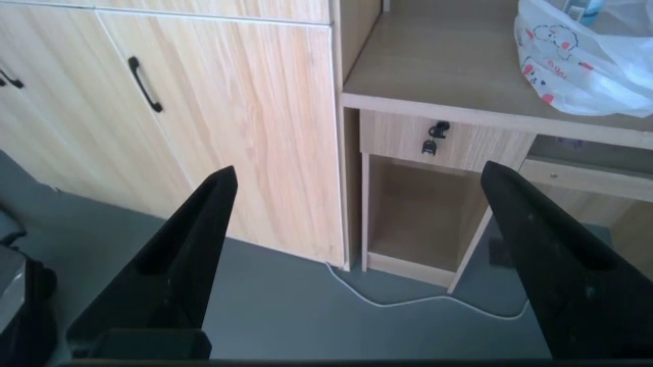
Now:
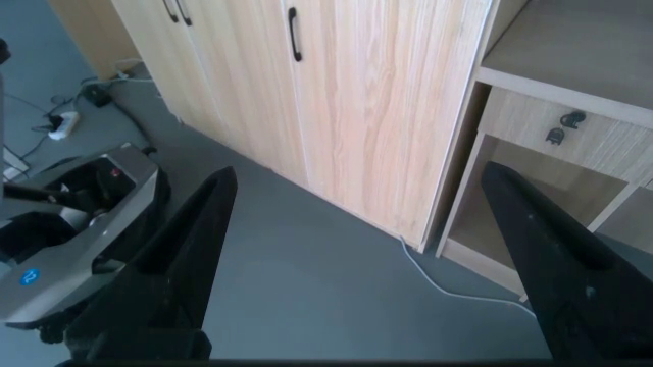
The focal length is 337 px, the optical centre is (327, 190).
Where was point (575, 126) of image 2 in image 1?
[443, 136]
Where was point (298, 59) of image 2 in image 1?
[158, 110]
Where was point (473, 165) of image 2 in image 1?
[368, 183]
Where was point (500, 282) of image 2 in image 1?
[426, 280]
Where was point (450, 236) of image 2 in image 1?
[370, 249]
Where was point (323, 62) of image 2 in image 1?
[187, 109]
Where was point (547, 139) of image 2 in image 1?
[423, 151]
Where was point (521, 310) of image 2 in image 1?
[452, 302]
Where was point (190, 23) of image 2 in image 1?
[21, 85]
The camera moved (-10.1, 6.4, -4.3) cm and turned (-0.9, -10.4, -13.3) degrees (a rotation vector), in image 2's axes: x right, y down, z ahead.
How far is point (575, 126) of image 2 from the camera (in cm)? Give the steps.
In image 1: (443, 136)
Lens distortion: small
Corrected for the turn = (443, 136) rotated by (0.9, 10.4, 13.3) degrees = (528, 164)
Disparity in x = 528 - 575 = -47 px
Pixels from centre = 528 - 327 = 201 px
Depth = (focal length × move right - pixels from centre × move ahead) / disparity = (337 × (-10.1) - 201 × (-4.3)) / (-47) = (-3403.7 - (-864.3)) / (-47) = -2539.4 / (-47) = 54.0 cm
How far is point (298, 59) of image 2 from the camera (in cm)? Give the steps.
In image 1: (158, 110)
Lens distortion: small
Corrected for the turn = (158, 110) rotated by (0.9, 10.4, 13.3) degrees = (249, 82)
Disparity in x = 249 - 298 = -49 px
Pixels from centre = 249 - 327 = -78 px
Depth = (focal length × move right - pixels from centre × move ahead) / disparity = (337 × (-10.1) - (-78) × (-4.3)) / (-49) = (-3403.7 - 335.4) / (-49) = -3739.1 / (-49) = 76.3 cm
